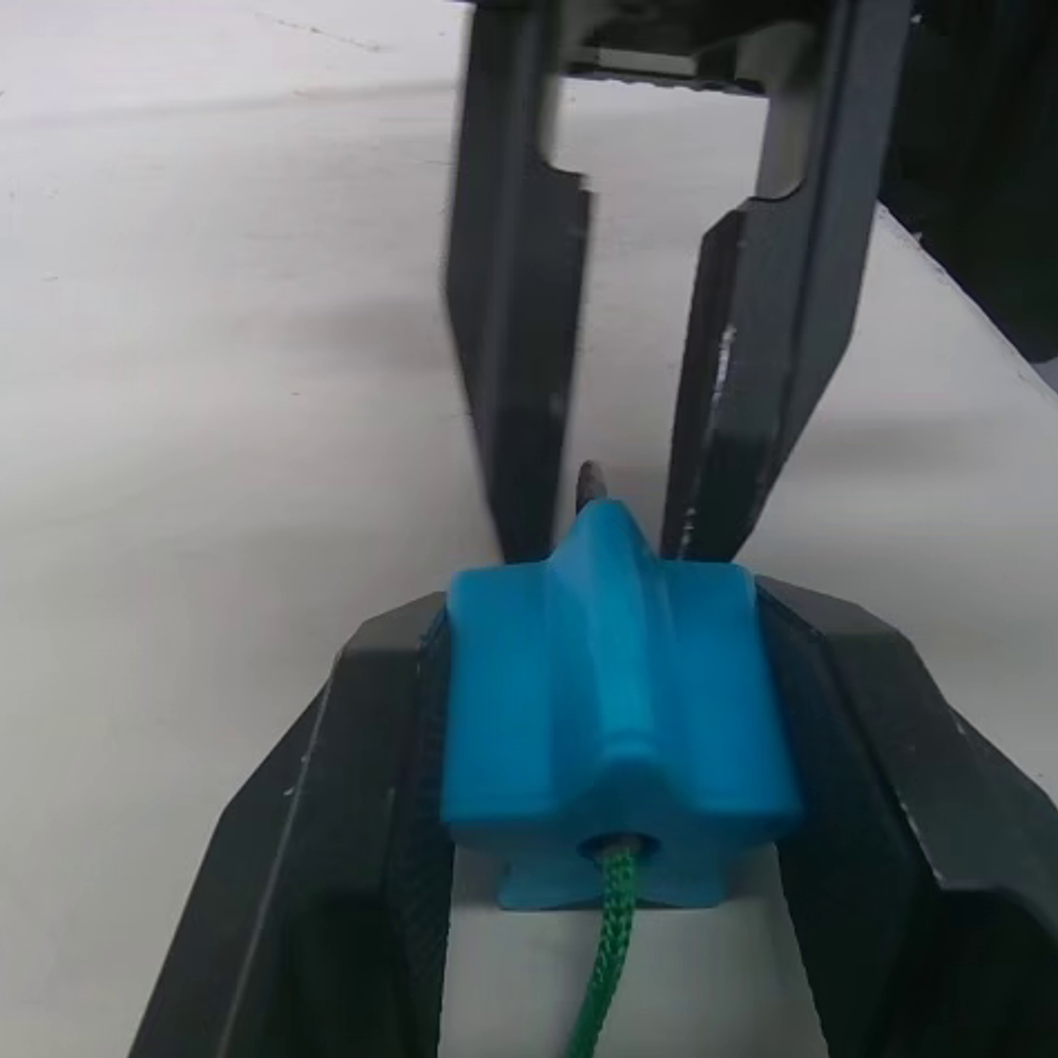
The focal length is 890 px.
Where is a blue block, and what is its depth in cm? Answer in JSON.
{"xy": [612, 739], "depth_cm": 6.7}
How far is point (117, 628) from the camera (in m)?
0.113
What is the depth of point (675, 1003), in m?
0.082
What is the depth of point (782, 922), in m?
0.087
